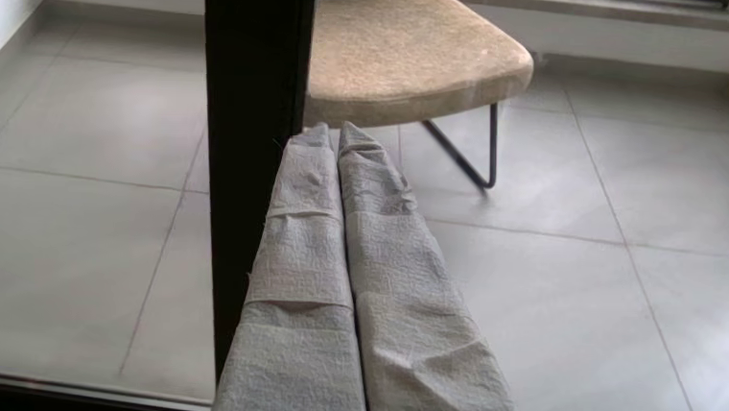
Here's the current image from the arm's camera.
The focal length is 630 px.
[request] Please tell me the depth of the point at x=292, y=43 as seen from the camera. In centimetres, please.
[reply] 52.6 cm.
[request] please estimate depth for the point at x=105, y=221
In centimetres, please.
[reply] 157.0 cm.
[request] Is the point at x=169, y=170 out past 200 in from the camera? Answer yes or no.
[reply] No.
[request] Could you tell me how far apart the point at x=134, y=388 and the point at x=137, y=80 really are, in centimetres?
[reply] 110.1 cm.
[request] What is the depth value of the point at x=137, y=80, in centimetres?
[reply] 198.1 cm.
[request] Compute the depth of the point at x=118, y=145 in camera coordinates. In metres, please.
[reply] 1.769 m.
